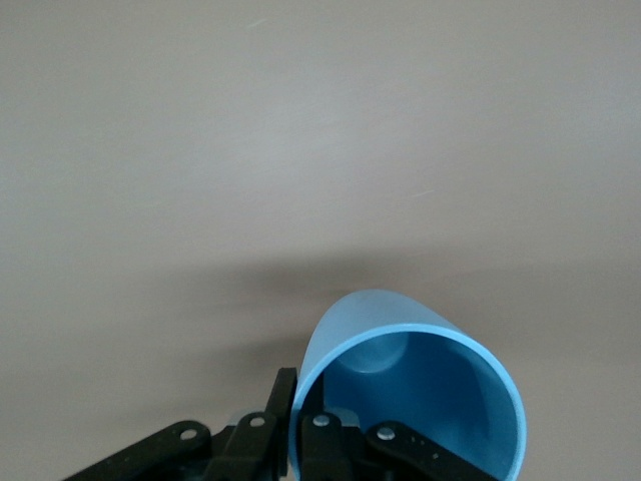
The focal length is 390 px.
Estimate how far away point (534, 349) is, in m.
0.285
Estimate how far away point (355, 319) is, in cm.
14.8
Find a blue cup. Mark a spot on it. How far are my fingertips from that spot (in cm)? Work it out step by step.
Where the fingertips would meet: at (299, 391), depth ≈ 16.4 cm
Blue cup: at (393, 361), depth ≈ 23.0 cm
Ahead = object depth - fingertip depth = 23.0 - 16.4 = 6.6 cm
Right of the fingertips ≈ 5.2 cm
Down from the fingertips ≈ 0.7 cm
Straight-line distance = √(ahead² + right² + down²) = √(6.6² + 5.2² + 0.7²) = 8.4 cm
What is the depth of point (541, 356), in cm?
28.6
